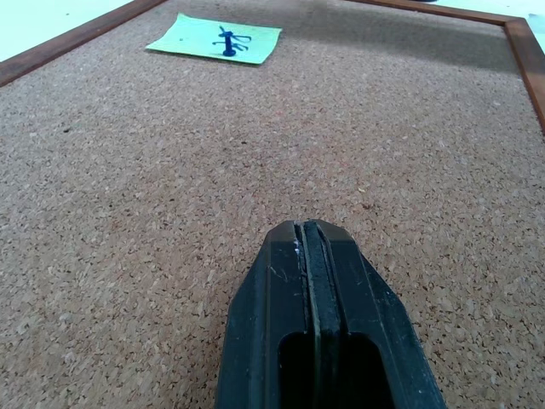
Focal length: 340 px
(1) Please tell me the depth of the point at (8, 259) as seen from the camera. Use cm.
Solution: About 10.2 cm
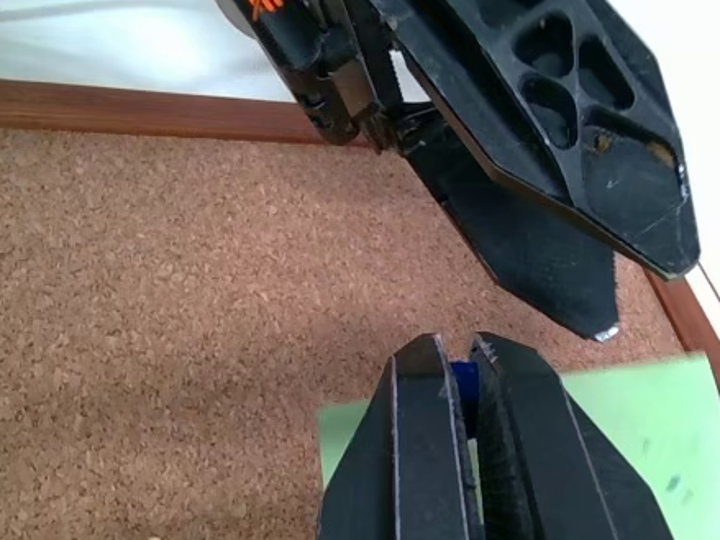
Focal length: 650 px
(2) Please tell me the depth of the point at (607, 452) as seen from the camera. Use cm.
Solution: About 6.8 cm
